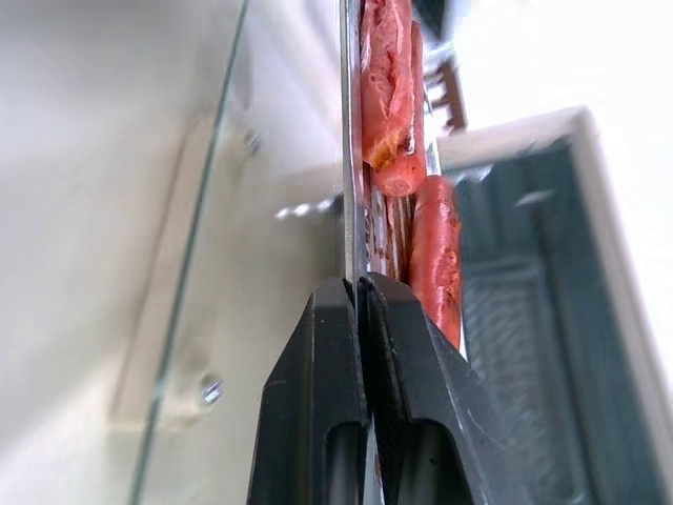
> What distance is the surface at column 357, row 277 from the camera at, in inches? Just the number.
3.9
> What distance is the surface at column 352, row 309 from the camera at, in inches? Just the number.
3.1
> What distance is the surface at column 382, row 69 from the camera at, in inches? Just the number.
4.7
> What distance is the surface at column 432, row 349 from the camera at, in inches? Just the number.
2.6
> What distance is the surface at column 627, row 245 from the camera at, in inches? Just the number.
7.9
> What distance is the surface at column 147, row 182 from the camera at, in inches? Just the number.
7.5
